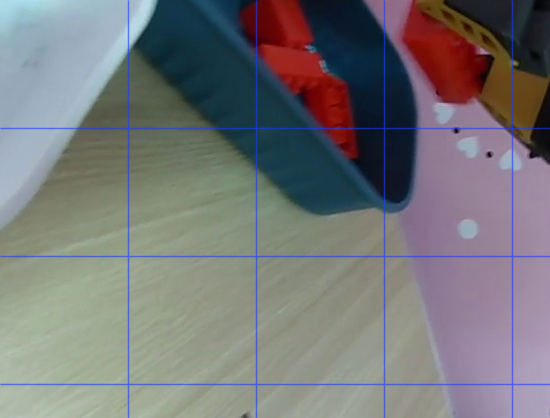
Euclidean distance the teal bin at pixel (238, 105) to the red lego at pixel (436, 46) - 10.4 cm.
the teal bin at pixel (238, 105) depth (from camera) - 23.0 cm.
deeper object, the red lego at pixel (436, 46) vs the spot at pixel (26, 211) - The red lego at pixel (436, 46).
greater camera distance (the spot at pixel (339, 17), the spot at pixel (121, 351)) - The spot at pixel (339, 17).
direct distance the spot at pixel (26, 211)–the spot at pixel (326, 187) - 16.8 cm.
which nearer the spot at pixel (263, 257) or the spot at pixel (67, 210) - The spot at pixel (67, 210).
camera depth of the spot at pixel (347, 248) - 34.3 cm.
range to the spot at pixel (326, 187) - 26.6 cm.
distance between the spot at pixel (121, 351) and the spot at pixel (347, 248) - 20.4 cm.
